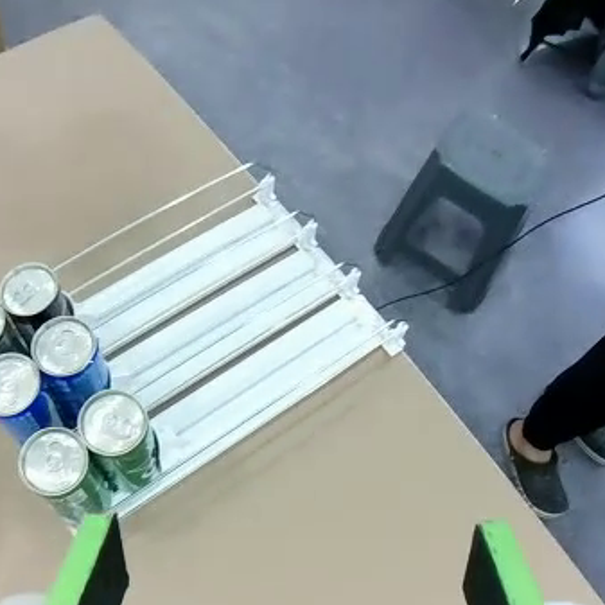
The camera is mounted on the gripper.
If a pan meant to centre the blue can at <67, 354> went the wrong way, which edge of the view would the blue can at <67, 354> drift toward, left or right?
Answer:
Left.
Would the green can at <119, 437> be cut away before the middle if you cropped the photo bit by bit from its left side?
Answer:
Yes.
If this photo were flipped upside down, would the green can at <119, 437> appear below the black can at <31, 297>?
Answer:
No.
